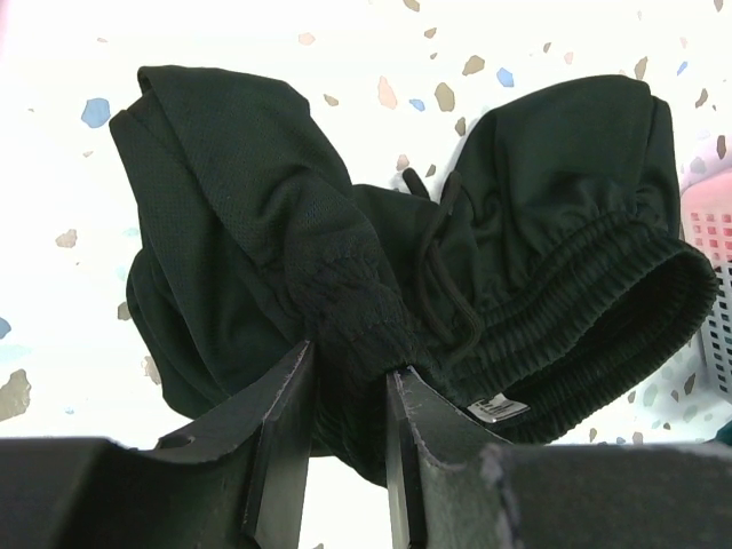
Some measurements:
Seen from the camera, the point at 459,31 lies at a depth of 0.28 m.
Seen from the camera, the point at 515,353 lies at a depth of 0.24 m.
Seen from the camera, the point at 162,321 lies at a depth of 0.21 m.
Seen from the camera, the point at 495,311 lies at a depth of 0.26 m.
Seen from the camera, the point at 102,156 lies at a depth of 0.22 m.
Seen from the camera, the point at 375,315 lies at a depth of 0.14 m.
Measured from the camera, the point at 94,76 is 0.22 m away.
